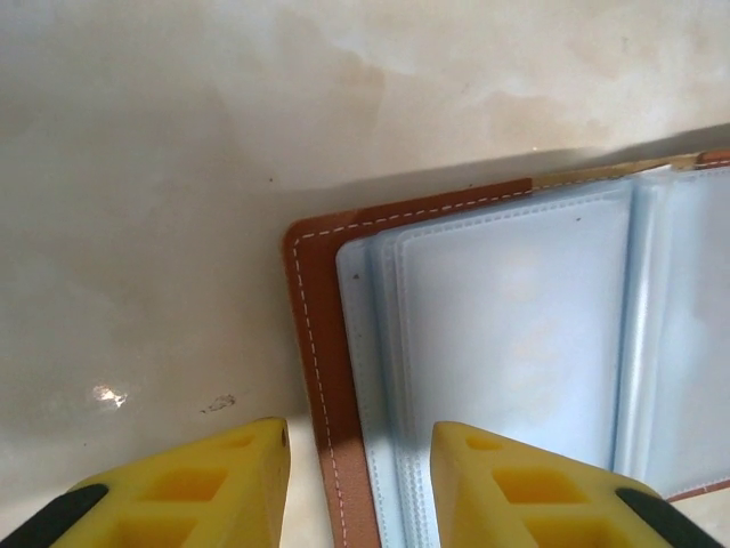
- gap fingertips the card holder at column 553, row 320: 4.9 cm
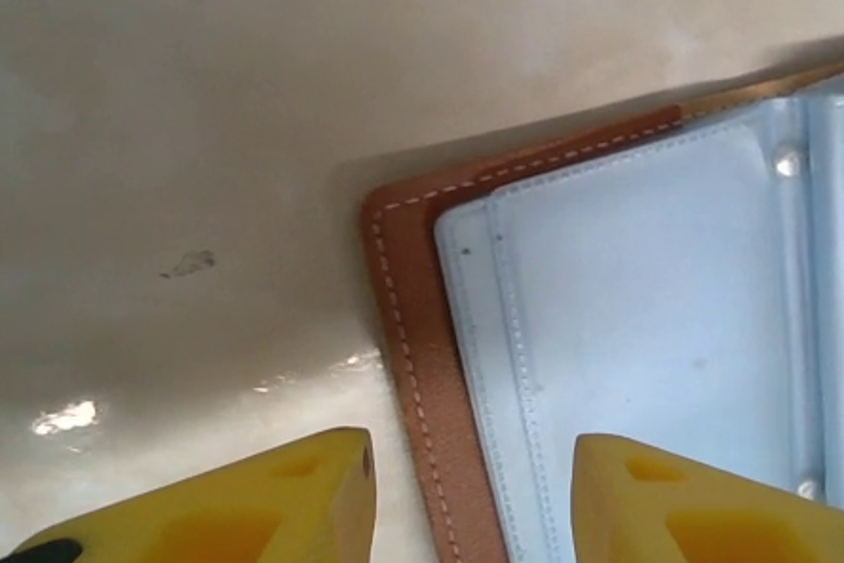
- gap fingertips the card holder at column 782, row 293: 7.1 cm
